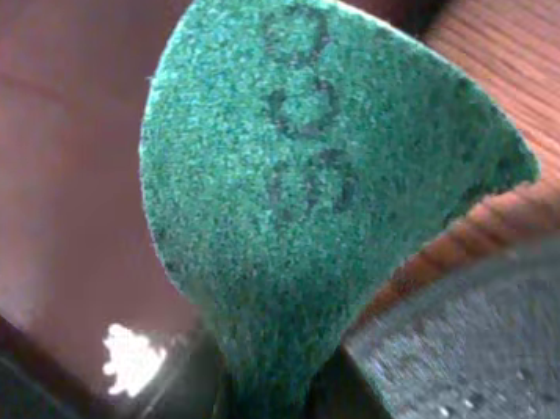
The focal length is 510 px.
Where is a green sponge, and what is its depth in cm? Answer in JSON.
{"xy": [325, 145], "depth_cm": 6.7}
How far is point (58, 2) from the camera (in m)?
0.238
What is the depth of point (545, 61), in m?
0.223
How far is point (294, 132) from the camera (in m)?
0.067
